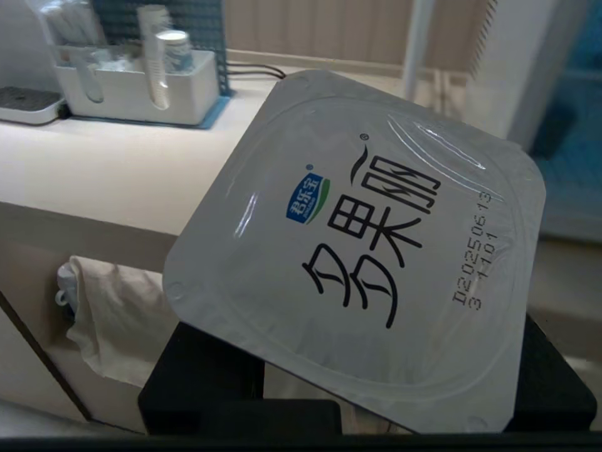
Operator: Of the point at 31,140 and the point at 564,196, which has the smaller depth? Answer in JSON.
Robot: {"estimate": "point at 564,196"}
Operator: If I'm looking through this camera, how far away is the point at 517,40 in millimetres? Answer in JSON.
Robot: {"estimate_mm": 480}
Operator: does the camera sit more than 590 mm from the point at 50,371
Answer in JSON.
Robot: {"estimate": true}
